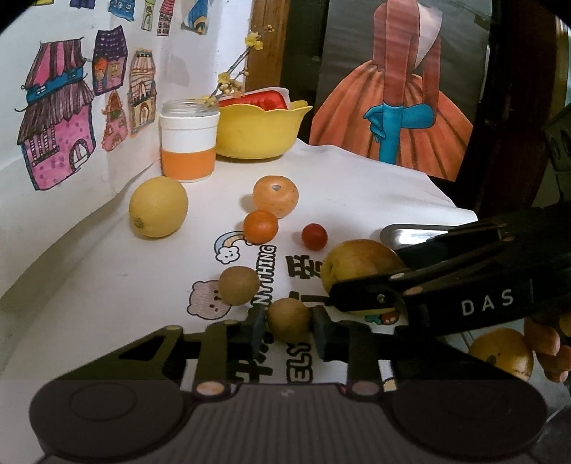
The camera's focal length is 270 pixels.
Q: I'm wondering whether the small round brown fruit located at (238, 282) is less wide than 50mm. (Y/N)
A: Y.
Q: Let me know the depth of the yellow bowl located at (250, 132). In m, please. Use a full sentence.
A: In camera coordinates, the yellow bowl located at (250, 132) has a depth of 0.371m.
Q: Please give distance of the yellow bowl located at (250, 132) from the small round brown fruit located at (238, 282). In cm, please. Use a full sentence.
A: The Euclidean distance from the yellow bowl located at (250, 132) to the small round brown fruit located at (238, 282) measures 28.1cm.
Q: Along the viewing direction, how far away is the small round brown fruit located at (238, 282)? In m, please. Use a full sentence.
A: Seen from the camera, the small round brown fruit located at (238, 282) lies at a depth of 0.170m.
